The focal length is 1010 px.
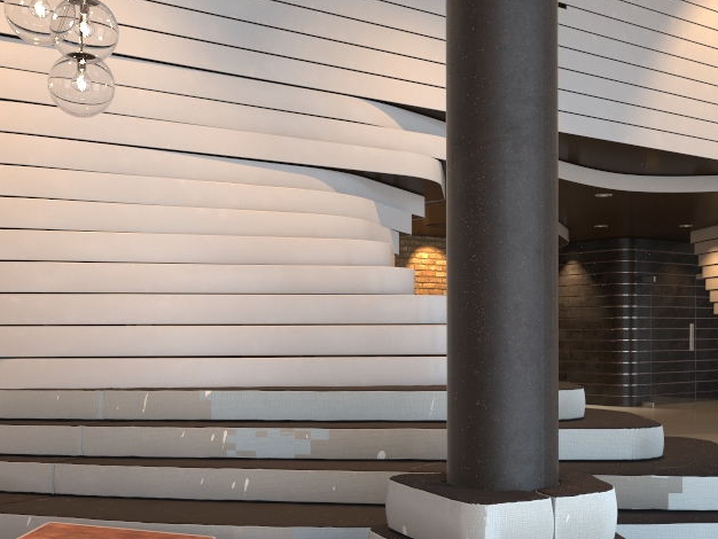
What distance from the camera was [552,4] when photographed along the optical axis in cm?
334

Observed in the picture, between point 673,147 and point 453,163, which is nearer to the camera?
point 453,163

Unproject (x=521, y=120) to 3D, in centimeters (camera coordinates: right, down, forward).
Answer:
(52, -47, 324)

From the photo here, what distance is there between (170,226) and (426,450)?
2.17m

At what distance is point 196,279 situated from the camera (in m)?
5.96

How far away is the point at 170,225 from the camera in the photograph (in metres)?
6.18

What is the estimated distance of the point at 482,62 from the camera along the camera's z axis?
3.27 meters

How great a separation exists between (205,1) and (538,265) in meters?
4.07

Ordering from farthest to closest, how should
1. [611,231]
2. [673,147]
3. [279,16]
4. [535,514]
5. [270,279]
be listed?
[611,231], [673,147], [279,16], [270,279], [535,514]

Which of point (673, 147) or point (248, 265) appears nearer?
point (248, 265)

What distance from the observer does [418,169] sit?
24.4ft

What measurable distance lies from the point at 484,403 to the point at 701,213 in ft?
34.2

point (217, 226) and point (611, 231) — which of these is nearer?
point (217, 226)

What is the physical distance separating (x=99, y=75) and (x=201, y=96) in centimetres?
392

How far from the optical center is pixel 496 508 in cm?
293

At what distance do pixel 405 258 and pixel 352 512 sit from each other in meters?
9.25

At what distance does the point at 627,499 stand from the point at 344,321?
204 centimetres

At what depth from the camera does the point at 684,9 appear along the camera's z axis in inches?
375

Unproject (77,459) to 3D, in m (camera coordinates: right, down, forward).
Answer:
(-1.49, 1.01, 5.40)

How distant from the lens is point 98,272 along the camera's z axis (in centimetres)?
586

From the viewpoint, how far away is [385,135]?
741 cm

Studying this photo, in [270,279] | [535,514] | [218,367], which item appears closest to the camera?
[535,514]

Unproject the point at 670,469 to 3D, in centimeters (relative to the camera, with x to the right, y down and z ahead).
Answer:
(149, 95, 469)
